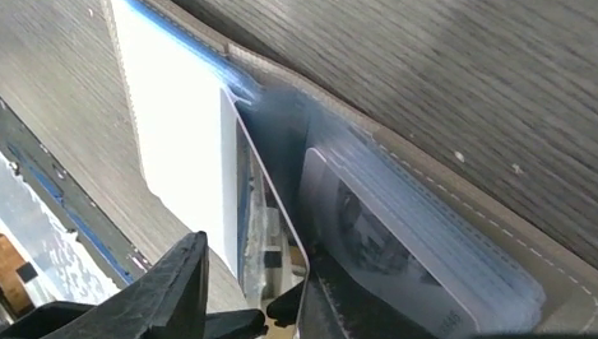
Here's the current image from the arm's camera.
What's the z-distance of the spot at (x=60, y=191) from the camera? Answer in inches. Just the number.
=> 15.8
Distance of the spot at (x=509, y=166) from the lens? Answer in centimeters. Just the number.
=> 10.4
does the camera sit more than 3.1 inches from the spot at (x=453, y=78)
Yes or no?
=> yes
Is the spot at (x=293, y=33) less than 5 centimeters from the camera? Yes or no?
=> no
